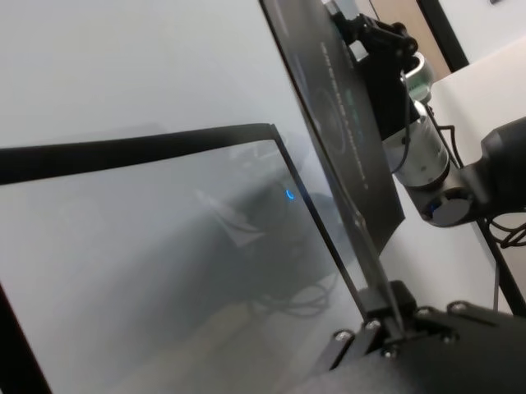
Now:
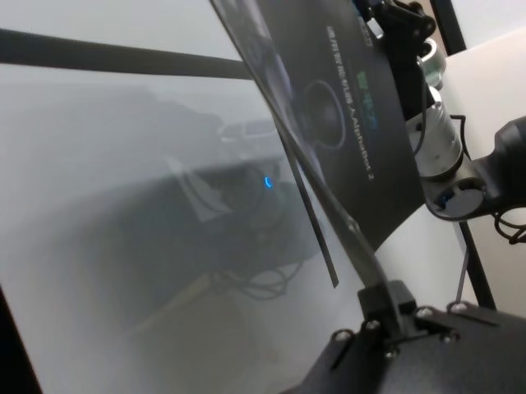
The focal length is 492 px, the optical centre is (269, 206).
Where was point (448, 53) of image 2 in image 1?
[451, 69]
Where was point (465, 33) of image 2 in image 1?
[466, 50]
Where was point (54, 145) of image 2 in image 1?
[93, 245]
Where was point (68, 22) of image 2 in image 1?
[94, 123]
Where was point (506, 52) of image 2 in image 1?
[509, 63]
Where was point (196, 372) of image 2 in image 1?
out of view
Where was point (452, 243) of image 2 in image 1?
[480, 260]
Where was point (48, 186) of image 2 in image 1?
[91, 287]
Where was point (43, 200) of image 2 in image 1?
[88, 301]
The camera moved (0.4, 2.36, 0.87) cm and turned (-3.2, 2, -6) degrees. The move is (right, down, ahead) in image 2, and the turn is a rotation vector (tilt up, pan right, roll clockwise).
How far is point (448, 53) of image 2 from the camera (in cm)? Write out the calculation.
Match in image 1: (451, 69)
Lens distortion: small
With the camera's turn undone = (451, 69) rotated by (3.2, -2, 6) degrees = (449, 60)
Parallax in y = 60 − 53 = 7 px, too small to triangulate
Depth by eye ≈ 157.4 cm
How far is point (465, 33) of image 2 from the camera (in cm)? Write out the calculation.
Match in image 1: (466, 50)
Lens distortion: small
With the camera's turn undone = (466, 50) rotated by (3.2, -2, 6) degrees = (466, 42)
Parallax in y = 42 − 33 = 9 px, too small to triangulate
Depth by eye ≈ 155.0 cm
